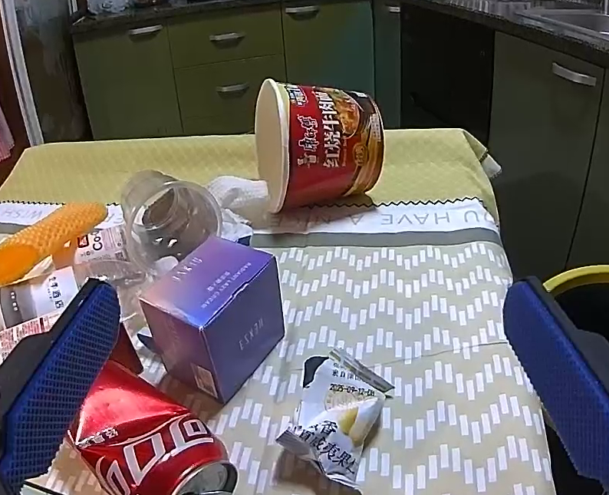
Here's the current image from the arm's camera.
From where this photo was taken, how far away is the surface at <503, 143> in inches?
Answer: 46.1 inches.
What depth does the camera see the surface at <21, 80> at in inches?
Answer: 44.8 inches.
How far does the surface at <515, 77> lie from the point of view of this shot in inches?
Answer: 40.8 inches.
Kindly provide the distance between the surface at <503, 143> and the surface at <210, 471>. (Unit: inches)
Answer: 46.5 inches.
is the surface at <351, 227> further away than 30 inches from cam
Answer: No.
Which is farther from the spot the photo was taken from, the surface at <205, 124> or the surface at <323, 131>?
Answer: The surface at <205, 124>.
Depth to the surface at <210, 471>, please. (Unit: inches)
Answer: 8.5 inches.
